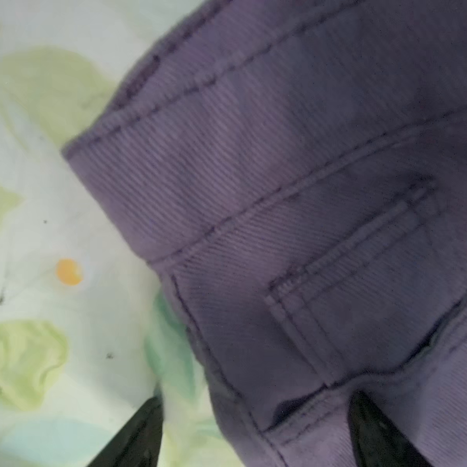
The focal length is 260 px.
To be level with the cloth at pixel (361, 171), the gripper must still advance 11 millimetres.
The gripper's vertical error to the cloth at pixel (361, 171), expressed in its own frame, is 74 millimetres up.
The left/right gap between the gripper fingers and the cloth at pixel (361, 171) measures 30 millimetres right.
